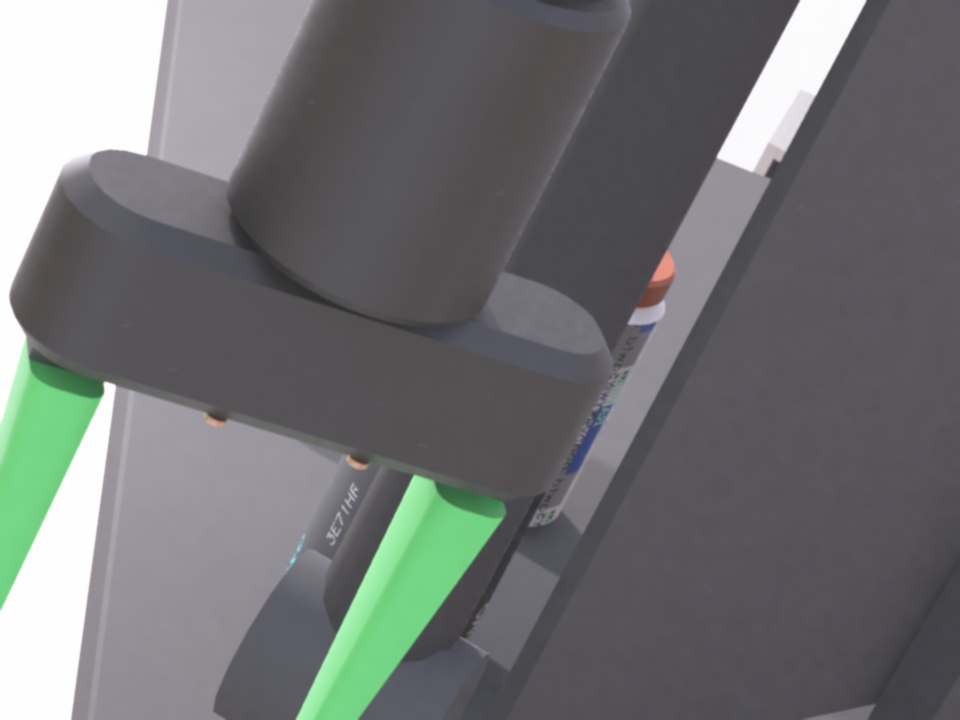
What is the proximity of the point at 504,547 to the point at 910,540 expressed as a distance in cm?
25.6

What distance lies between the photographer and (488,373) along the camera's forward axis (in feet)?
2.485

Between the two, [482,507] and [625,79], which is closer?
[482,507]

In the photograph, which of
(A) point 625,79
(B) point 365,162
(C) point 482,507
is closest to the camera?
(B) point 365,162

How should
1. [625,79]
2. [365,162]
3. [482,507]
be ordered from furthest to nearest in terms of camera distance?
[625,79] → [482,507] → [365,162]

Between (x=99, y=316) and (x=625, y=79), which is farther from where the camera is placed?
(x=625, y=79)

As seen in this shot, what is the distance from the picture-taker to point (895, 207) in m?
1.178

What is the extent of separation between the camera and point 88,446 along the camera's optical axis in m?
3.318

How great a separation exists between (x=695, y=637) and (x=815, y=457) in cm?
8.2

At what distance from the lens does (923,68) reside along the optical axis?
1.134 metres

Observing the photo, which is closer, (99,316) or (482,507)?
(99,316)

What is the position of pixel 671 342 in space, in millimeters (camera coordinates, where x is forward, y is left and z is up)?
(1843, -101, 9)

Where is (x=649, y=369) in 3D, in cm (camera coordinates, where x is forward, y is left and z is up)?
(180.3, -8.7, -0.5)

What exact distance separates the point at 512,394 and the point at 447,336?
0.021m

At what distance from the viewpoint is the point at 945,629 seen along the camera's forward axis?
138.7 centimetres

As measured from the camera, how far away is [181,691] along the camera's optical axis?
136.9 centimetres

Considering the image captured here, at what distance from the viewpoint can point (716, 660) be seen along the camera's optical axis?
4.260 feet

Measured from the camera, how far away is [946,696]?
1389mm

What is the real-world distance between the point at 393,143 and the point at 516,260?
388 millimetres

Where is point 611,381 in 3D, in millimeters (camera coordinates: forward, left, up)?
(1559, -59, -10)

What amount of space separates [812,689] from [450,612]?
27.1cm

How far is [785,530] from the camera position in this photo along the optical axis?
127.0 cm

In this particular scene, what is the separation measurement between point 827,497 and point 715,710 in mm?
102
